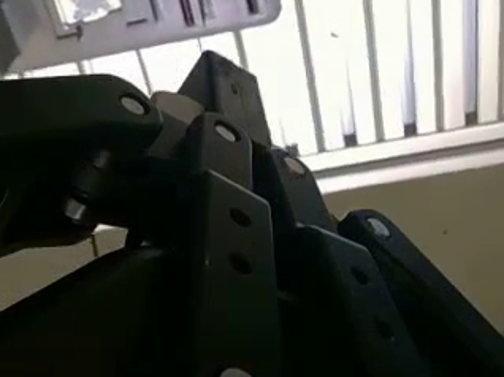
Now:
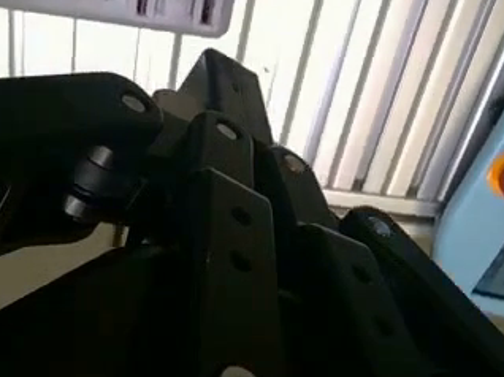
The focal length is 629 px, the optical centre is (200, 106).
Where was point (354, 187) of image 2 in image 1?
[467, 122]
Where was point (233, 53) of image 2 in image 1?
[293, 31]
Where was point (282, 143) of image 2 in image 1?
[378, 101]
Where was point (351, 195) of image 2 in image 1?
[468, 131]
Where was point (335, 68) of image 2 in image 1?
[404, 10]
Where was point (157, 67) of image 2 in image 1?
hidden
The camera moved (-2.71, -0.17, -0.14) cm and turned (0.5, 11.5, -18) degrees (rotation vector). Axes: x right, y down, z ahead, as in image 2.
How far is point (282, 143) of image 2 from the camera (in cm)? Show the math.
Same point in image 1: (378, 101)
Lens distortion: small
With the camera's turn undone = (378, 101) rotated by (-0.5, -11.5, 18) degrees = (242, 141)
Shift in x = 242 - 282 = -40 px
Pixels from centre = 242 - 200 = 42 px
Depth = (focal length · move right - pixels from centre · move ahead) / shift = (629 · (-2.71) - 42 · (-0.14)) / (-40) = (-1704.59 - (-5.88)) / (-40) = -1698.71 / (-40) = 42.5 cm
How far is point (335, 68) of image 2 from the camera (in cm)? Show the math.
Same point in image 1: (404, 10)
Lens distortion: small
With the camera's turn undone = (404, 10) rotated by (-0.5, -11.5, 18) degrees = (291, 65)
Shift in x = 291 - 335 = -44 px
Pixels from centre = 291 - 200 = 91 px
Depth = (focal length · move right - pixels from centre · move ahead) / shift = (629 · (-2.71) - 91 · (-0.14)) / (-44) = (-1704.59 - (-12.74)) / (-44) = -1691.85 / (-44) = 38.5 cm
